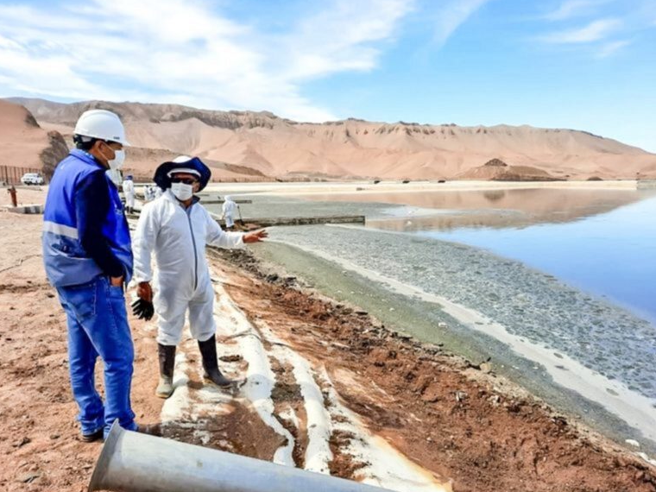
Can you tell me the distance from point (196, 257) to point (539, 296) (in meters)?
9.25

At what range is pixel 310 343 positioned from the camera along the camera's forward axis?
21.2 ft

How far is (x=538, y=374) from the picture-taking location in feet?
22.4

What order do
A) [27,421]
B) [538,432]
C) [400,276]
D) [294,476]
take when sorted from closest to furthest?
[294,476], [27,421], [538,432], [400,276]

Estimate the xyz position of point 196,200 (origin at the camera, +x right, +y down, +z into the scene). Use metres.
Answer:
(-1.09, -0.38, 4.00)

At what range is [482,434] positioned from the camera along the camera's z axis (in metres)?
4.95

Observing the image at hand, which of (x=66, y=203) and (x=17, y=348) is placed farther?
(x=17, y=348)

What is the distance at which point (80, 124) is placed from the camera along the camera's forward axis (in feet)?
9.92

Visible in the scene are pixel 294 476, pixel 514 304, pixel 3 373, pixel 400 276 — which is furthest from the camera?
pixel 400 276

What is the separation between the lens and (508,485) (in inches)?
160

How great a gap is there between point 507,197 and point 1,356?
169 feet

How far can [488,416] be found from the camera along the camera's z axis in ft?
17.8

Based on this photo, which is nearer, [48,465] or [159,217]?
[48,465]

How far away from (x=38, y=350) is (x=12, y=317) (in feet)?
4.37

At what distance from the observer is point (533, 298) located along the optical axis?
10799 mm

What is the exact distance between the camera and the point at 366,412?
15.2 ft

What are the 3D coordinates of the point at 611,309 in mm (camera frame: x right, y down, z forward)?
(6027, 1349, 10279)

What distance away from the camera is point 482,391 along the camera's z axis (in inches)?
237

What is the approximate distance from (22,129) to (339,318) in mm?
84291

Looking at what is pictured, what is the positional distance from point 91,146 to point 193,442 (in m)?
2.10

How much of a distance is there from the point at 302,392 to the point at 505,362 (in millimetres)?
3975

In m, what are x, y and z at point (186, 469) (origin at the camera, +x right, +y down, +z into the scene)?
(-0.66, 1.05, 2.26)
